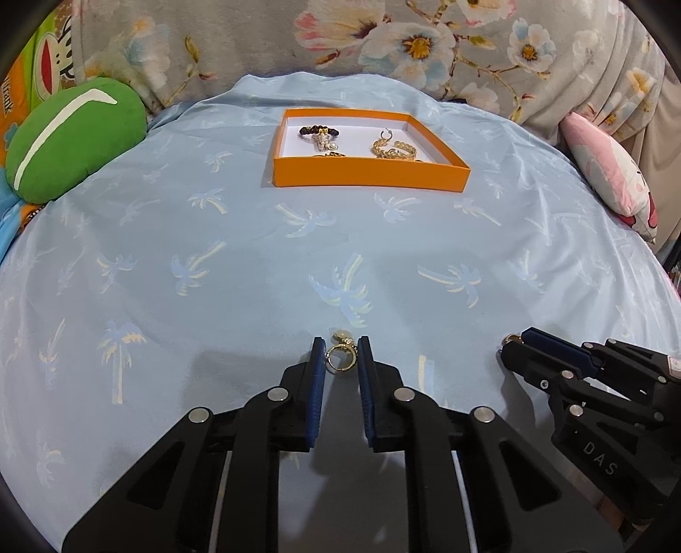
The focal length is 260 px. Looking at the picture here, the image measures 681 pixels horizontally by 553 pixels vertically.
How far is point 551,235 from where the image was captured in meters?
0.232

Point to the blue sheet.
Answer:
(256,255)

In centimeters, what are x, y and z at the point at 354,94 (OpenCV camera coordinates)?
(2.6, -34.5, 41.0)

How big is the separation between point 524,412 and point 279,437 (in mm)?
136

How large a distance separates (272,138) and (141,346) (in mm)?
318

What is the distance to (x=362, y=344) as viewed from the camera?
0.376 feet

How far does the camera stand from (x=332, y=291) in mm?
159

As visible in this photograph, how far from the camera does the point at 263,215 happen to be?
0.674ft

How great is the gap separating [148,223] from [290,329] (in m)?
0.177

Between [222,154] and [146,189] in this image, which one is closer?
[146,189]

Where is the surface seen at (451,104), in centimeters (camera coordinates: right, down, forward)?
(26.9, -41.7, 49.1)

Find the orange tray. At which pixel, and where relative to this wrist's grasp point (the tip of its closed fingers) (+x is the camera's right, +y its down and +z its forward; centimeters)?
[370,181], offset (3.0, -12.8, 11.4)

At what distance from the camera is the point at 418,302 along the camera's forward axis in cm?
15.8

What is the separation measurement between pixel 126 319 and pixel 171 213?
115 mm

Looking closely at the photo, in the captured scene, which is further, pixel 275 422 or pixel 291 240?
pixel 291 240

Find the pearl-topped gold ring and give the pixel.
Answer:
[339,356]

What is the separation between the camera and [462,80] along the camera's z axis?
0.451 metres

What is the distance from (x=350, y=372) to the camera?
0.125m

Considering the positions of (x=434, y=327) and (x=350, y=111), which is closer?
(x=434, y=327)

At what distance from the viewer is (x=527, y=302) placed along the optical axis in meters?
0.163
